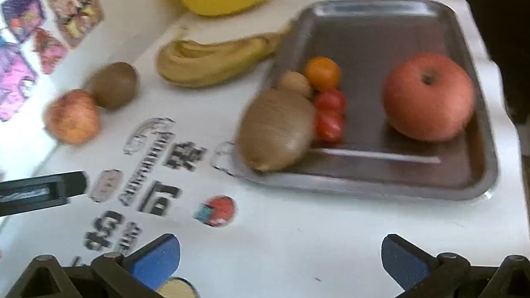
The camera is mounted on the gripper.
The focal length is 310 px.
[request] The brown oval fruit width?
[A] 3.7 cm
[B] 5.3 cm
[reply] B
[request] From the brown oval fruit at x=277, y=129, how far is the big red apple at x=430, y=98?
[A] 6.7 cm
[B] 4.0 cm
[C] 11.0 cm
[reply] C
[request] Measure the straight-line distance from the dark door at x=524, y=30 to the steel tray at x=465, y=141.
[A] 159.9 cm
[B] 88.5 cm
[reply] B
